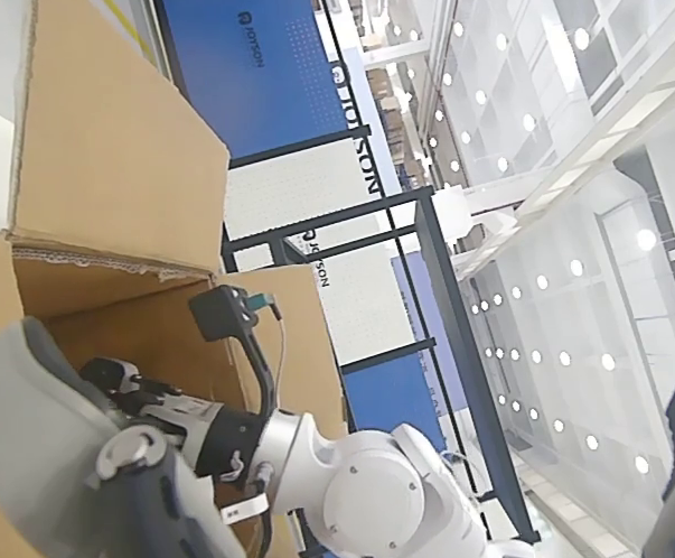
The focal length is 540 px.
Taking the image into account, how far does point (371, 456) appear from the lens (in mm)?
383

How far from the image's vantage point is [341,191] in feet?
11.292

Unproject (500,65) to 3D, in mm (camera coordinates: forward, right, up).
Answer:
(5738, 1776, 2354)

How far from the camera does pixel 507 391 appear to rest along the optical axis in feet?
21.836

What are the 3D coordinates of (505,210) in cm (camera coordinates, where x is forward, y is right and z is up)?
(629.5, 201.3, 83.9)

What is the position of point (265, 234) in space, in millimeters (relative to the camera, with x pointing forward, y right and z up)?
(1180, -147, 92)

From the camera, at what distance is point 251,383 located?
0.528 meters

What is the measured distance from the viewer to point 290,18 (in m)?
3.584

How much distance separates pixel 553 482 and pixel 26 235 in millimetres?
7309

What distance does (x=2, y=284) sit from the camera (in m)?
0.223

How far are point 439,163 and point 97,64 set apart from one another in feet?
19.288

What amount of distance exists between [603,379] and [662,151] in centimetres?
266.0

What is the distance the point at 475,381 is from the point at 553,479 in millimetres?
6262

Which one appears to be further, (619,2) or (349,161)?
(619,2)

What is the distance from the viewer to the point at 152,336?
533 millimetres

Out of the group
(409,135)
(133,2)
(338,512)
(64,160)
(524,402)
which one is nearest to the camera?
(64,160)

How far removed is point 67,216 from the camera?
0.895ft

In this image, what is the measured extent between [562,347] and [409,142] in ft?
10.648

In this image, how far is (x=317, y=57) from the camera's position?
11.648 ft

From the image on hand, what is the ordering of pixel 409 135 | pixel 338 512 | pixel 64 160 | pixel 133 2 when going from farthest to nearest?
pixel 409 135 > pixel 133 2 > pixel 338 512 > pixel 64 160

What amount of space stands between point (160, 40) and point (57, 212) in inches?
152.43

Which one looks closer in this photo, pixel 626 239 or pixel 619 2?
pixel 619 2

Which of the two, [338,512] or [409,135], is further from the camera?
[409,135]
